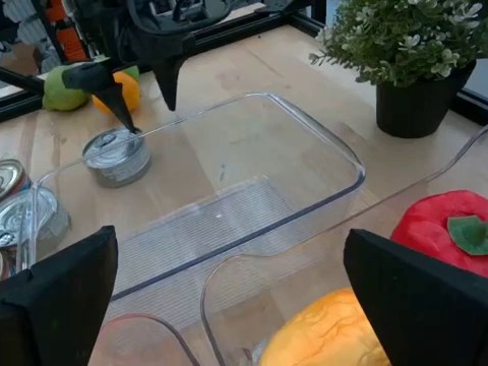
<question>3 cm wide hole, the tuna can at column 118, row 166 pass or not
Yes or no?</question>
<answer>no</answer>
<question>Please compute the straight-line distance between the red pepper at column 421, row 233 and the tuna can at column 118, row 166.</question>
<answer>32.1 cm</answer>
